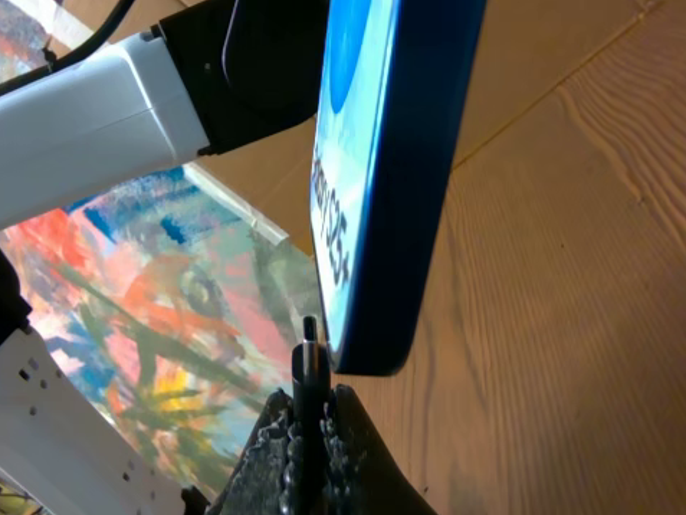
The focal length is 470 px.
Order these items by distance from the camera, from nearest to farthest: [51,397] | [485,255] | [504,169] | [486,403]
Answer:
[51,397] → [486,403] → [485,255] → [504,169]

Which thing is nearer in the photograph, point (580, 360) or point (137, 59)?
point (137, 59)

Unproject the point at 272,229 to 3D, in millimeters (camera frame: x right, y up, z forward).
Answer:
(-133, 53, 869)

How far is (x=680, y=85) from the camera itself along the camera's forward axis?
46.9cm

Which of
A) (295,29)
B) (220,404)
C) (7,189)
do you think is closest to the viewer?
(295,29)

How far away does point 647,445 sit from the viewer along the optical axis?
0.30m

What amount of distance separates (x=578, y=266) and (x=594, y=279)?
25 mm

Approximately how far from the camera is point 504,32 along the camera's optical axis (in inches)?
24.67

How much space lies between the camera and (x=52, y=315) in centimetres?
108.3

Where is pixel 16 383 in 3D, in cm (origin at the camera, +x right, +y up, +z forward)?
(-20.2, -7.8, 26.9)

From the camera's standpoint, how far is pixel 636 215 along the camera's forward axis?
1.360 feet

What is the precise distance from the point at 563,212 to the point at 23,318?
480mm

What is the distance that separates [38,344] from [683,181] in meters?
0.51

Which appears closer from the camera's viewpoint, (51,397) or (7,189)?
(7,189)

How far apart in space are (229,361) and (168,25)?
1.01 m

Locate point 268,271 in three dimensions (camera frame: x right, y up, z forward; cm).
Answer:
(-15.2, -2.7, 93.2)

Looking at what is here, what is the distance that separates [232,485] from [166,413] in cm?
136.0

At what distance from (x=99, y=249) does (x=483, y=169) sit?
30.22 inches

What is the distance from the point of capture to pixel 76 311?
3.487 feet

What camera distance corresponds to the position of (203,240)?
0.91 metres

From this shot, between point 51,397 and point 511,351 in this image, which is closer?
point 51,397

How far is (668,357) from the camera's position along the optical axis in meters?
0.32

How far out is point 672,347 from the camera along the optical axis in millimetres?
324
